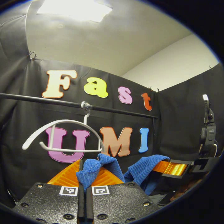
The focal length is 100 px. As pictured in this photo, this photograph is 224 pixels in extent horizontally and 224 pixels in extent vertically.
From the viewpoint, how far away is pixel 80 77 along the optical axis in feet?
2.62

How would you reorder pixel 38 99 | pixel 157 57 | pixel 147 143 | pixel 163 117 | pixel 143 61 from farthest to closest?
pixel 143 61, pixel 157 57, pixel 163 117, pixel 147 143, pixel 38 99

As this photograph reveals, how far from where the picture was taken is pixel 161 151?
3.388 feet

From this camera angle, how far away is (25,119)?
45.9cm

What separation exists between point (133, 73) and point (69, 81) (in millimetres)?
1819

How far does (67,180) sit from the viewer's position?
71mm

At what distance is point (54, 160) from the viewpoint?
0.49 m

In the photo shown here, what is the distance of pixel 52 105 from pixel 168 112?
4.158ft

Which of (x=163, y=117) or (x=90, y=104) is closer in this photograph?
(x=90, y=104)

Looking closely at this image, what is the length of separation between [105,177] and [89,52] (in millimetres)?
1991

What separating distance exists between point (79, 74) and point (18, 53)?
573mm

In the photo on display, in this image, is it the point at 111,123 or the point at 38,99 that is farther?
the point at 111,123

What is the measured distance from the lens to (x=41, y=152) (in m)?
0.47

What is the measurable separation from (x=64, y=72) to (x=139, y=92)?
0.88m

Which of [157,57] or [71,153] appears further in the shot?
[157,57]

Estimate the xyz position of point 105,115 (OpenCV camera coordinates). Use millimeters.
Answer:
(-47, 35, 788)

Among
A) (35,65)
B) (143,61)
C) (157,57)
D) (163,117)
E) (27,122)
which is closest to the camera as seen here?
(27,122)

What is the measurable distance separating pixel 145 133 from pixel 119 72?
1846 mm

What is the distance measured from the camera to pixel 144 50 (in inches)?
63.10

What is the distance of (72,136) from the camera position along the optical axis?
0.61 meters

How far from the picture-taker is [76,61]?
1670 mm

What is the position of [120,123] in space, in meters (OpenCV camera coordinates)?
(0.073, 0.111, 0.838)

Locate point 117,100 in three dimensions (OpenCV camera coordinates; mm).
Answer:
(51, -126, 929)
